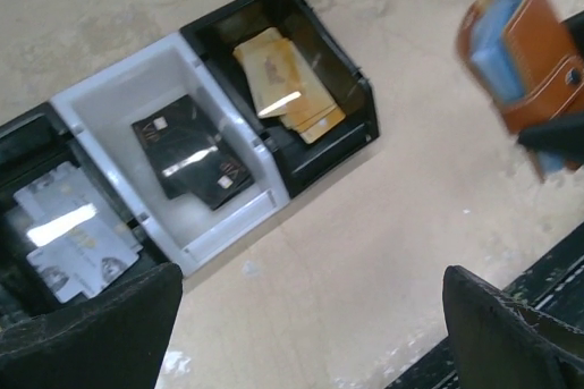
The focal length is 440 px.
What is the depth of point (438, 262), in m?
0.492
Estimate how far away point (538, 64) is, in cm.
22.7
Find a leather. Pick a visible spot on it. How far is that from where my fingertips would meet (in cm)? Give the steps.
Where the fingertips would meet: at (312, 275), depth ≈ 14.8 cm
Leather: at (539, 43), depth ≈ 22.5 cm
Forward = object depth − fingertip depth = 22.5 − 14.8 = 7.7 cm
Right of the fingertips ≈ 11.2 cm
Down from the fingertips ≈ -10.6 cm
Distance = √(forward² + right² + down²) = √(7.7² + 11.2² + (-10.6)²) = 17.2 cm
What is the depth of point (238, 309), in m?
0.435
